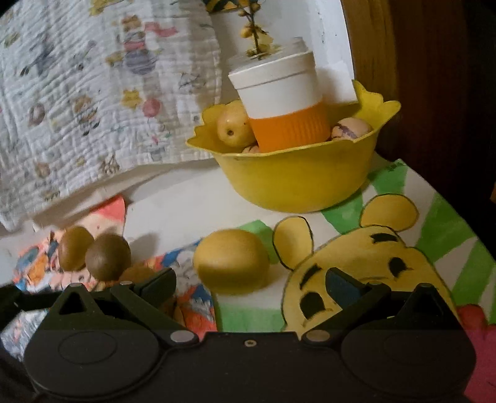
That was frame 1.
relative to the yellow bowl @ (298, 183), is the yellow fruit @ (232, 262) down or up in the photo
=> down
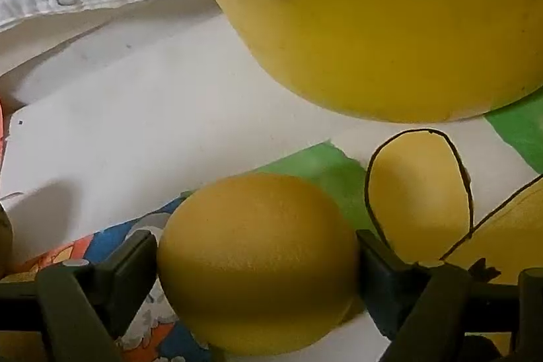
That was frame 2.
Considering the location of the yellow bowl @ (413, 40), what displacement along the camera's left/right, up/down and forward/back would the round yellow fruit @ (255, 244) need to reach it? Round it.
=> right 2 inches; up 2 inches; forward 1 inch
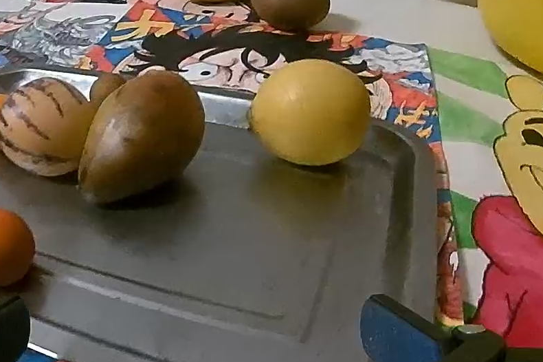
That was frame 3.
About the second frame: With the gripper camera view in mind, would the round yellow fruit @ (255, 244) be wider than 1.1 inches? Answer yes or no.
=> yes
